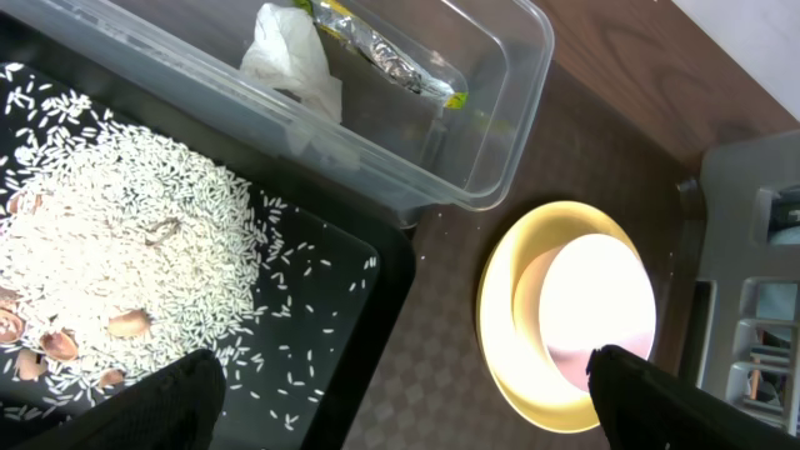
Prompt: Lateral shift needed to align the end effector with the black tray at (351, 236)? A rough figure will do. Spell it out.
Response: Four centimetres left

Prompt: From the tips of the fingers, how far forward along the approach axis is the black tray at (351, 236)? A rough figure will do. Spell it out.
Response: Eighteen centimetres

